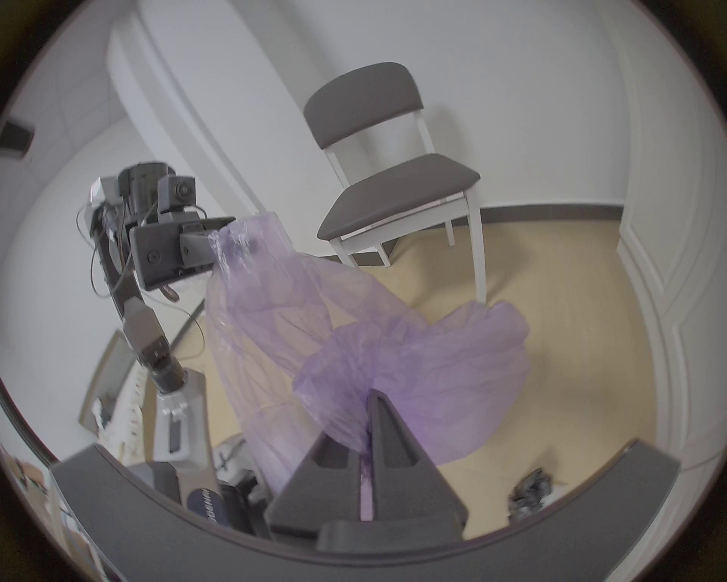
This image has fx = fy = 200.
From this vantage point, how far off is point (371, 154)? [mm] approximately 836 mm
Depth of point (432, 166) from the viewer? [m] approximately 0.442 m
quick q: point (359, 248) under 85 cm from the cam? yes
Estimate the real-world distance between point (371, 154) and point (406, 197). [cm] approximately 66.6 cm
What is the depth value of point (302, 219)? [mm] approximately 1004 mm
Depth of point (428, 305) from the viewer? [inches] approximately 28.0 in
